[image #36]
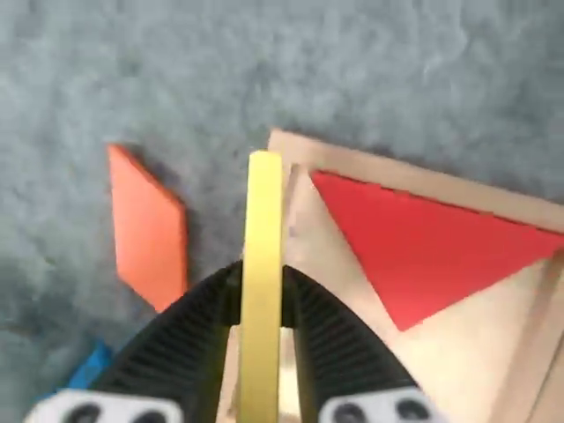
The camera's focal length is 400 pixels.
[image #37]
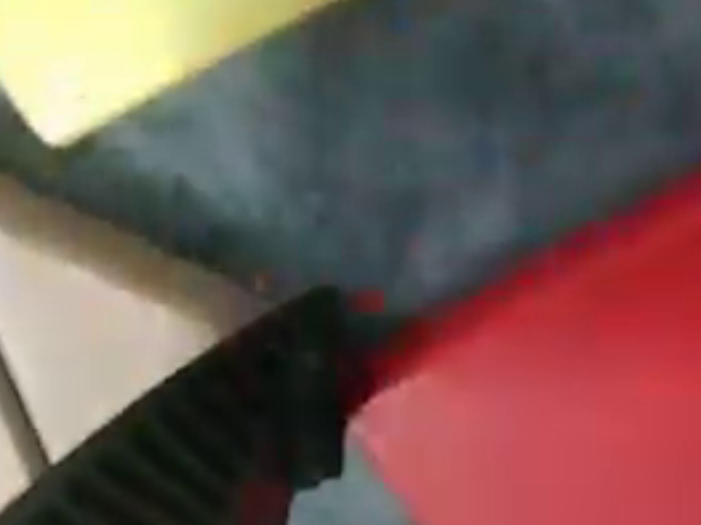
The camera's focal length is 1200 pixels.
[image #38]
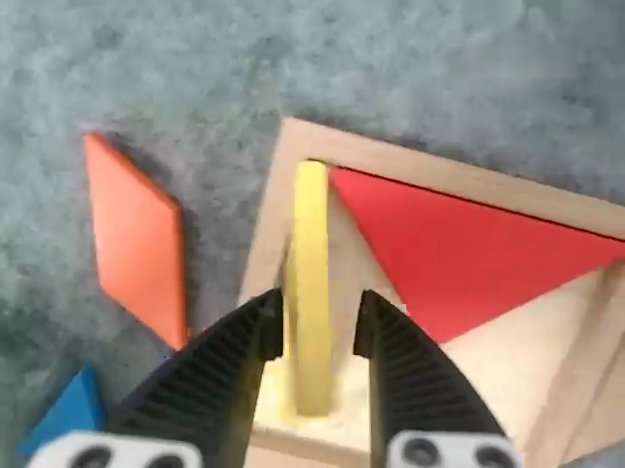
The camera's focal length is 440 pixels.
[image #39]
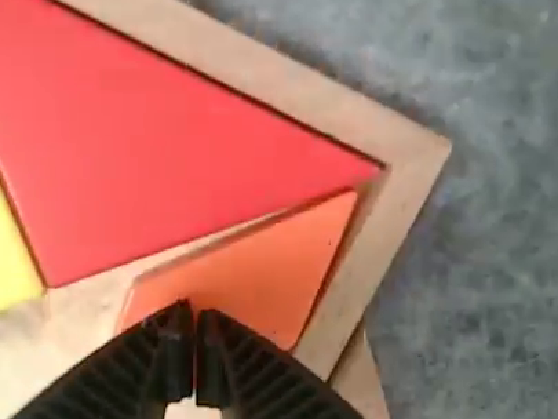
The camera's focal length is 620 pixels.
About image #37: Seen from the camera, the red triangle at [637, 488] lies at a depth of 117 mm.
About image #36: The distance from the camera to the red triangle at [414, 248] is 142 mm.
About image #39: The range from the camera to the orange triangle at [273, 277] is 125 mm.
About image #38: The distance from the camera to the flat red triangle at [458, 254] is 134 mm.
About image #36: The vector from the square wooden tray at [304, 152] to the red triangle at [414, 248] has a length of 52 mm.
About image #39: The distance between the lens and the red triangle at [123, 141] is 115 mm.
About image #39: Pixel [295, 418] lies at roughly 94 mm from the camera.
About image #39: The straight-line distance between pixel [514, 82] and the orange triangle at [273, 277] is 64 mm.
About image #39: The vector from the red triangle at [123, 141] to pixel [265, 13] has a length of 38 mm.
